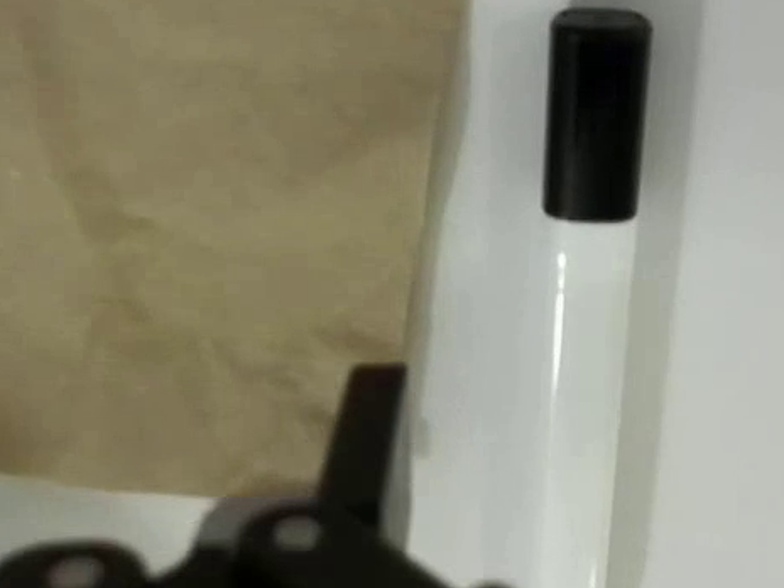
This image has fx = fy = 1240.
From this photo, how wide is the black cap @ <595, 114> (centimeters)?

My estimate is 1.7 cm.

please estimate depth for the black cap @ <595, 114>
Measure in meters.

Looks like 0.213 m.

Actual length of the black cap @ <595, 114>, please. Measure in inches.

About 1.5 in, I think.

